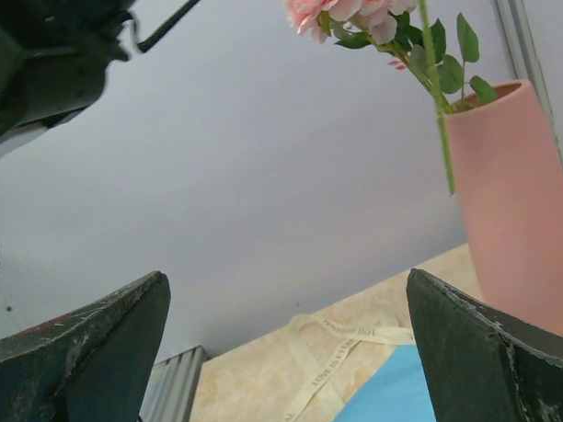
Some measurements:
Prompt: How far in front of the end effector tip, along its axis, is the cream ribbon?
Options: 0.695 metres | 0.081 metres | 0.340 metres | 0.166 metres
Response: 0.166 metres

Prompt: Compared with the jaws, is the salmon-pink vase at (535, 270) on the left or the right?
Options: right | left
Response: right

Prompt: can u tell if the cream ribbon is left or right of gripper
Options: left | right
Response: right

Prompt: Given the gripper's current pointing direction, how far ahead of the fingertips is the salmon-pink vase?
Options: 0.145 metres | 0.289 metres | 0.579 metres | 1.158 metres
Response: 0.145 metres

